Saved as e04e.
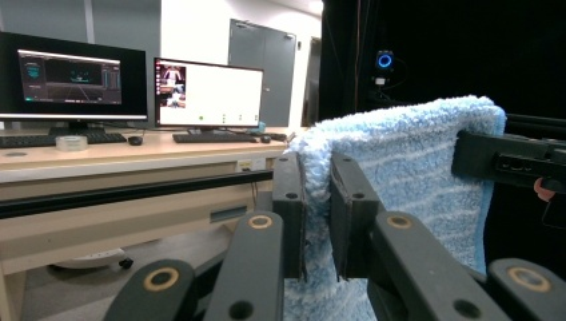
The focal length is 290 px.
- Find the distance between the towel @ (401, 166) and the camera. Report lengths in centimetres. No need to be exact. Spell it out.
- Fifteen centimetres
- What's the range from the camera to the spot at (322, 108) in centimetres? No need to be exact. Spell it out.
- One hundred thirty-three centimetres
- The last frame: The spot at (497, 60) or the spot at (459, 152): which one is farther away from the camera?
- The spot at (497, 60)
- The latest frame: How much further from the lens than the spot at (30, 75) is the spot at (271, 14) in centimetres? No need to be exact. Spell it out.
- Three hundred thirty-six centimetres
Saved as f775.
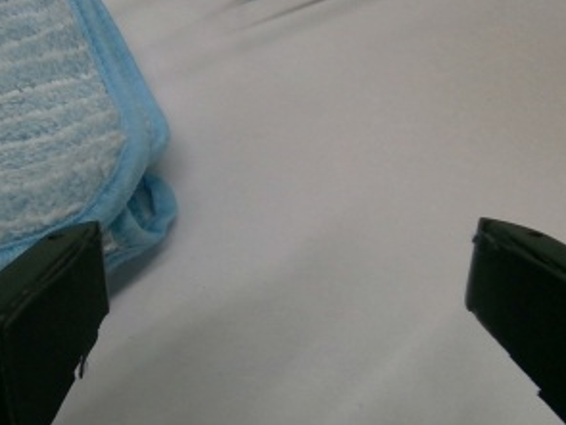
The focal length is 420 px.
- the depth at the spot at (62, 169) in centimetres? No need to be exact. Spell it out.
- Twelve centimetres
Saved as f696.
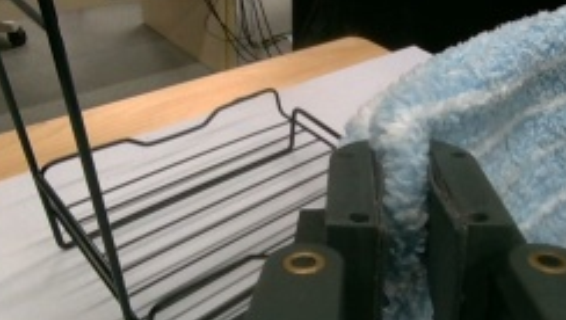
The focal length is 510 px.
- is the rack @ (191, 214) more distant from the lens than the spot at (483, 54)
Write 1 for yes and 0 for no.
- 1
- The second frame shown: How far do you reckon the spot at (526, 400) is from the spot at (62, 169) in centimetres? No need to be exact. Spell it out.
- Sixteen centimetres
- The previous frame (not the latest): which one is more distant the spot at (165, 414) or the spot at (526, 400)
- The spot at (526, 400)
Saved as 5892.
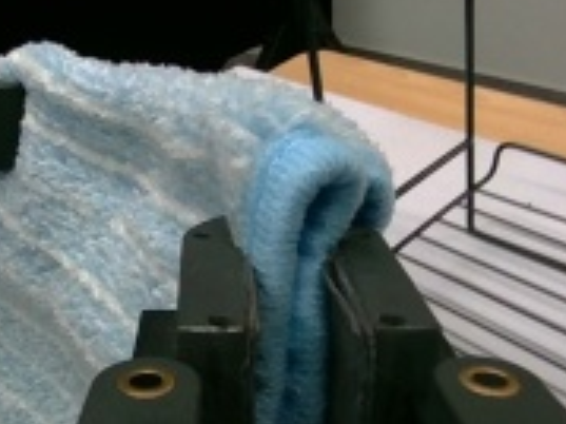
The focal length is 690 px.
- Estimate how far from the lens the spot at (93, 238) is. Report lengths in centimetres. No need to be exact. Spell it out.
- Sixteen centimetres
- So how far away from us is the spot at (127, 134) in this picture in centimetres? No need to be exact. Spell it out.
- Fifteen centimetres
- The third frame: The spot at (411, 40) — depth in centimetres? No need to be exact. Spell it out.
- One hundred thirty-four centimetres
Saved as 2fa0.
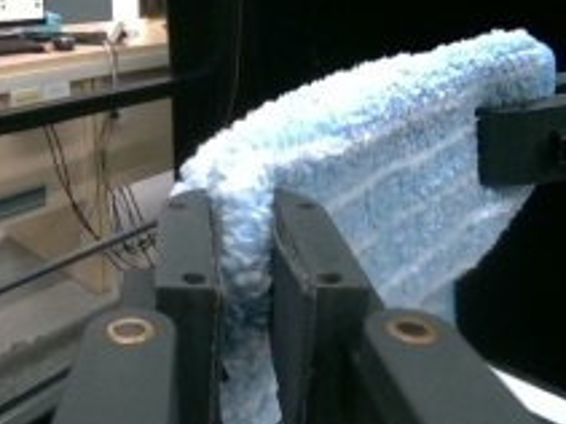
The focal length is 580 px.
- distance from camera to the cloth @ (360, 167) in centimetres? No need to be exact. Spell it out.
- Fourteen centimetres
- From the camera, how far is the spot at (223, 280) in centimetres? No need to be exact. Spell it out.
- Ten centimetres
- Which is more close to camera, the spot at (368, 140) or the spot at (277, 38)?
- The spot at (368, 140)
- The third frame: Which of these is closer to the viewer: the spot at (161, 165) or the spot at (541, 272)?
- The spot at (541, 272)
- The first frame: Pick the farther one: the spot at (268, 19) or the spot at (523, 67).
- The spot at (268, 19)
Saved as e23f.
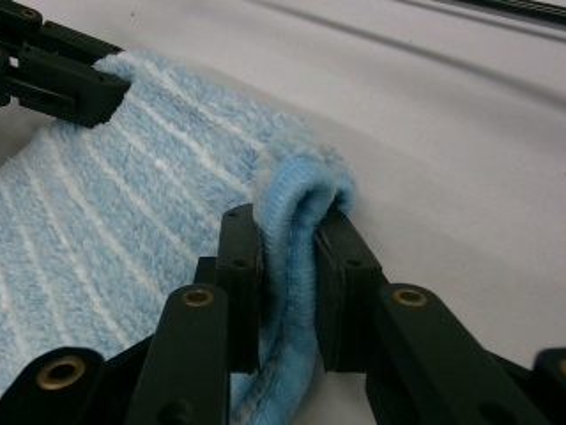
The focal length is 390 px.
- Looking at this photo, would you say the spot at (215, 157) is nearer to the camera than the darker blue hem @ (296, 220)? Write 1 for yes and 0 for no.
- 0
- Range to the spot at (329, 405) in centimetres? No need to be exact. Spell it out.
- Nine centimetres
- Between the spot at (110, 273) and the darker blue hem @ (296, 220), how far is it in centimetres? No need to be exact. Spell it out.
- Six centimetres
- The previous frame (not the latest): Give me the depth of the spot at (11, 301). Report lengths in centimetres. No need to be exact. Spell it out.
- One hundred sixty-three centimetres
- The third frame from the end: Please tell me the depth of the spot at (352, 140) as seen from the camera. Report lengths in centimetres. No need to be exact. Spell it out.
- Ten centimetres
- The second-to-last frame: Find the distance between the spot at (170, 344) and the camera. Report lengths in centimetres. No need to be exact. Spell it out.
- Seven centimetres
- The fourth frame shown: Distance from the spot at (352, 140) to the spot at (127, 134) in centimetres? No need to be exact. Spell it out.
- Six centimetres
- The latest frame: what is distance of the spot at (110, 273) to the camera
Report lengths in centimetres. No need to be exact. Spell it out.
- Ten centimetres
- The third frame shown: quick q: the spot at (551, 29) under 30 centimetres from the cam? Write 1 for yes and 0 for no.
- 1
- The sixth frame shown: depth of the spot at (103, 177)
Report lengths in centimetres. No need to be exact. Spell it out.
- Thirteen centimetres
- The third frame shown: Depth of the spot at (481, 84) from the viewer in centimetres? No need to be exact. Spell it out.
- Twelve centimetres
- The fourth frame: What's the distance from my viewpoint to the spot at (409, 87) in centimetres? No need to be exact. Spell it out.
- Sixty-three centimetres
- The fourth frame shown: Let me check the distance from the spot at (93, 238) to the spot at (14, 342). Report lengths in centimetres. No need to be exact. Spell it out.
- Four centimetres
